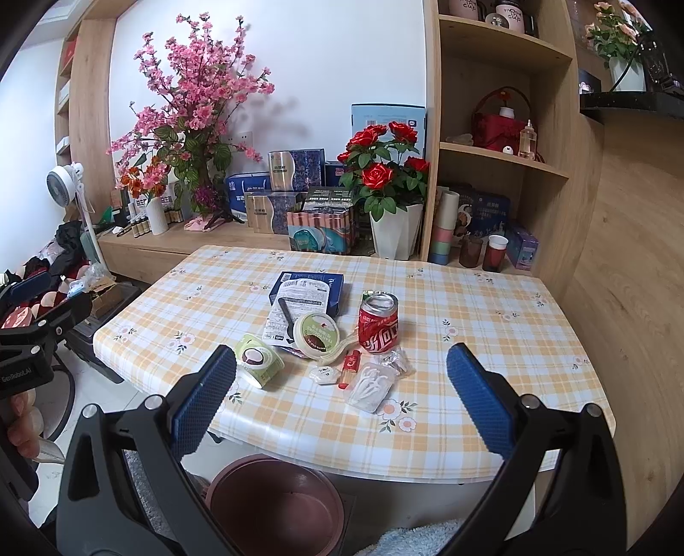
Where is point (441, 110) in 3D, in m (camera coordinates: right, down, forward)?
(0.365, -0.606, 0.787)

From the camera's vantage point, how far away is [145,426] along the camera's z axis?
0.052m

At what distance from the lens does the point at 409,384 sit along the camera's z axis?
40.7 centimetres

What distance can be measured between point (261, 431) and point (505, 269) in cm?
84.3

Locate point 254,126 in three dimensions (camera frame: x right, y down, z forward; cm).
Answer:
(-41.1, -68.3, 103.5)

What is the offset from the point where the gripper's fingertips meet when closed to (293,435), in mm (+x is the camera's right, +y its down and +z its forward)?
(-73, 199, 200)

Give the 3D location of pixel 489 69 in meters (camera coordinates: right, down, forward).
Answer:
(0.543, -0.758, 0.638)

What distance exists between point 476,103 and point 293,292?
90.9cm

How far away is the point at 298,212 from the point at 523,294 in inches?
28.52

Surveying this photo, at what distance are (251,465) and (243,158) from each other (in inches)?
48.46

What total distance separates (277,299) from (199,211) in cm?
92.0

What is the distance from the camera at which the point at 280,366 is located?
40.0 centimetres

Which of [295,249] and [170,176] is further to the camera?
[170,176]

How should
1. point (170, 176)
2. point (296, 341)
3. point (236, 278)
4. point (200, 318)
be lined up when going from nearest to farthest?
point (296, 341) < point (200, 318) < point (236, 278) < point (170, 176)

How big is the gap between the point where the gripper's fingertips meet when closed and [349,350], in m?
0.359

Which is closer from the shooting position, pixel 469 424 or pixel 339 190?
pixel 469 424

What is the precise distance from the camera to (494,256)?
735mm

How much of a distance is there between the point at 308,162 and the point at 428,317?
687 millimetres

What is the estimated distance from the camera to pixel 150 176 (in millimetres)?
721

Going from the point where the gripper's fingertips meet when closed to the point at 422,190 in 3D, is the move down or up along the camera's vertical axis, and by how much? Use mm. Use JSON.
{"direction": "up", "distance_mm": 271}

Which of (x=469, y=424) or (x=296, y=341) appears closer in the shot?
(x=469, y=424)

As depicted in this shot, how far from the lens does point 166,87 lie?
65.9cm

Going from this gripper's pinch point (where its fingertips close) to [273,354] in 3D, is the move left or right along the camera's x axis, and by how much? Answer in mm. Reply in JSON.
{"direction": "left", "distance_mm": 108}

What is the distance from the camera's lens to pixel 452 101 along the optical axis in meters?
0.753

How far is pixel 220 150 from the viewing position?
3.328 ft

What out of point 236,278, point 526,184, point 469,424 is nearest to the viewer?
point 469,424

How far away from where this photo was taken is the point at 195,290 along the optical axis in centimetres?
65.1
